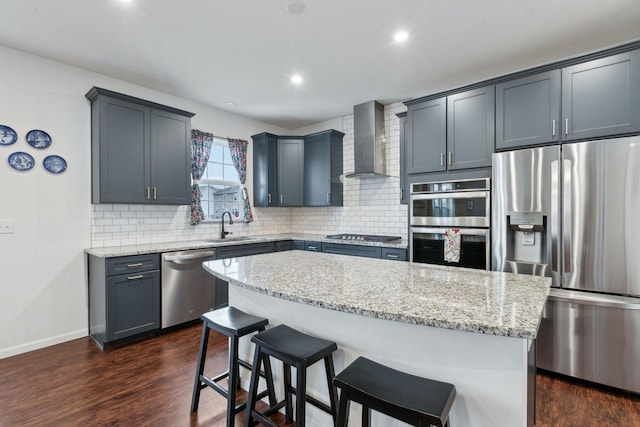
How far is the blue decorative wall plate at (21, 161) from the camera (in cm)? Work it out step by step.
Opposite edges: (7, 161), (35, 161)
Physical size: about 25.1 cm
Apparent size = 35 - 7 = 28 px
Focal length: about 320 px
Distance = focal length * physical size / apparent size = 320 * 25.1 / 28 = 286.9 cm
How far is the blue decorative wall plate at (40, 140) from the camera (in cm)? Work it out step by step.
Opposite edges: (25, 139), (52, 139)
Physical size: about 24.8 cm
Apparent size = 52 - 25 = 27 px
Distance = focal length * physical size / apparent size = 320 * 24.8 / 27 = 293.9 cm
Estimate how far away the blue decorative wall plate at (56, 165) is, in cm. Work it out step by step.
Opposite edges: (42, 164), (67, 164)
Physical size: about 24.1 cm
Apparent size = 67 - 42 = 25 px
Distance = focal length * physical size / apparent size = 320 * 24.1 / 25 = 308.5 cm
